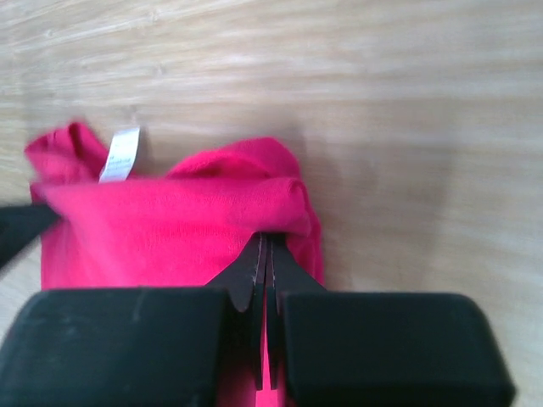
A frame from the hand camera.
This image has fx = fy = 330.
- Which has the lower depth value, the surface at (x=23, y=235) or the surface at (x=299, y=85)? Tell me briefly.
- The surface at (x=299, y=85) is closer to the camera.
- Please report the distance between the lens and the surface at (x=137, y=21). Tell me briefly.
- 19.2cm.
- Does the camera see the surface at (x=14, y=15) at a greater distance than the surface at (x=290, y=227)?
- Yes
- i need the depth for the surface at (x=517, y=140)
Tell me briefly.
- Roughly 10.5cm from the viewpoint.
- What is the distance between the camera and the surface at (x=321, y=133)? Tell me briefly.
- Somewhere near 14.1cm.
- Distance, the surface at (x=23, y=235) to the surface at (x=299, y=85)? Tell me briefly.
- Roughly 21.1cm.
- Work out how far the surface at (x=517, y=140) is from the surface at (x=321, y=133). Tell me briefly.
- Roughly 6.8cm.
